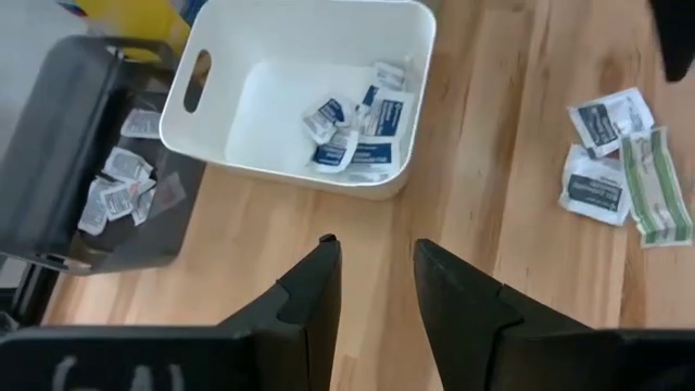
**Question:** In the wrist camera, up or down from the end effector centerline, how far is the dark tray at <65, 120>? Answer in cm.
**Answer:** Offset is 1.2 cm up.

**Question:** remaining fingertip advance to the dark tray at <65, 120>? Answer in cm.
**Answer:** 24.2 cm more.

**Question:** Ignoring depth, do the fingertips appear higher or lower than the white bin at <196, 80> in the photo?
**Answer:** In the photo, the fingertips appear lower than the white bin at <196, 80>.

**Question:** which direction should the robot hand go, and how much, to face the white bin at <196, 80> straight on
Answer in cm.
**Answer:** 14.1 cm left and 4.8 cm up.

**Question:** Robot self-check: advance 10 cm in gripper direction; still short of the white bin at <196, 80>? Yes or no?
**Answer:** Yes.

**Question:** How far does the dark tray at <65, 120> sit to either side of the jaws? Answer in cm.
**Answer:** Roughly 28.4 cm left.

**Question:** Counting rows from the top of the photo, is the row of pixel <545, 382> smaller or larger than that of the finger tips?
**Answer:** The row number is larger for pixel <545, 382>.

